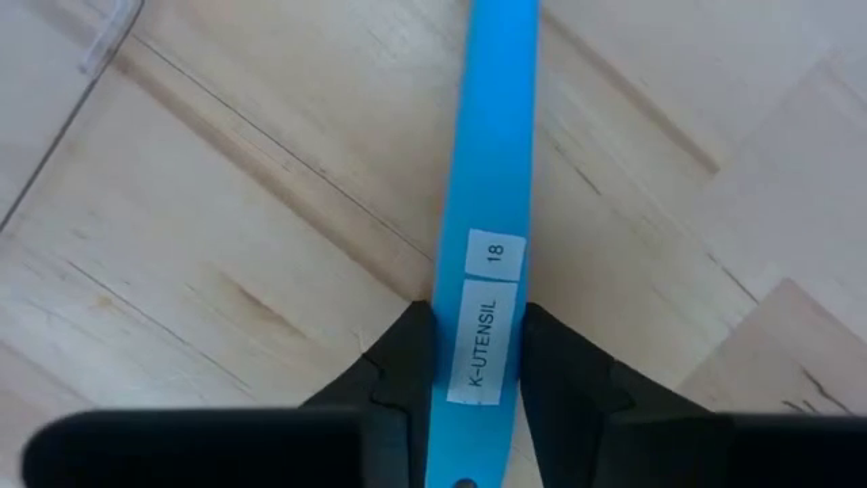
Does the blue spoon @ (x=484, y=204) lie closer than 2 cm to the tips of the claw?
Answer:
No.
